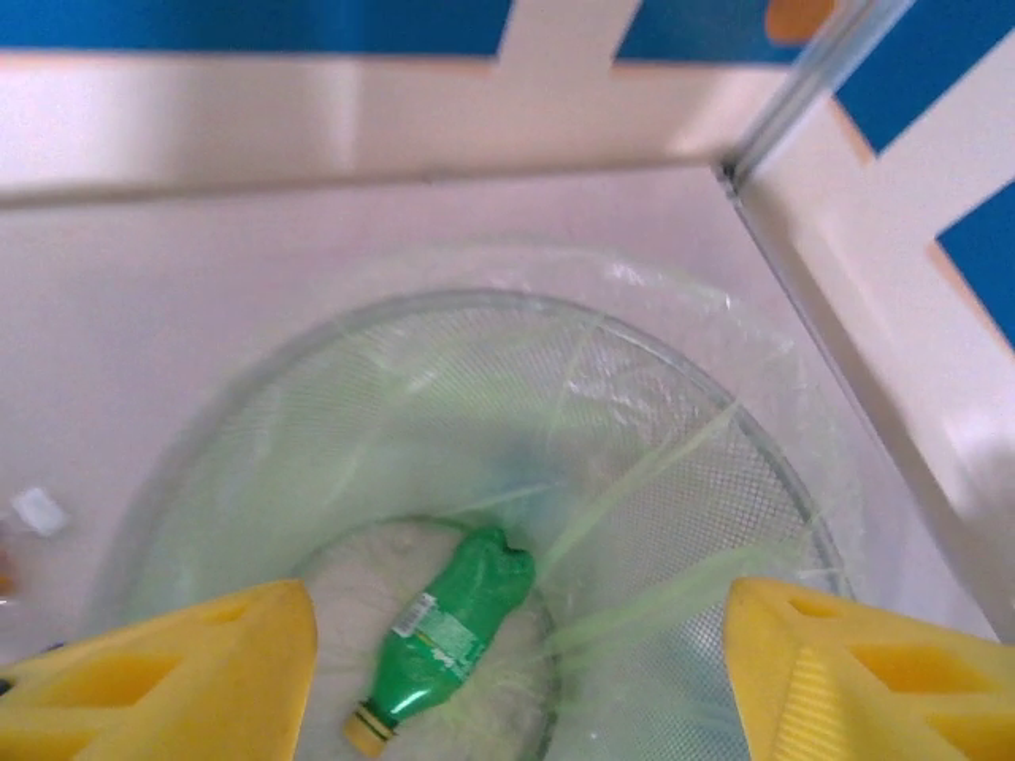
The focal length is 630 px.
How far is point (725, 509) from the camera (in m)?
0.283
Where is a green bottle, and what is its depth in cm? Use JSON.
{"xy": [441, 634], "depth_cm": 40.2}
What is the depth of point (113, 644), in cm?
7.2
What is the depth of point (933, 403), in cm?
68.0
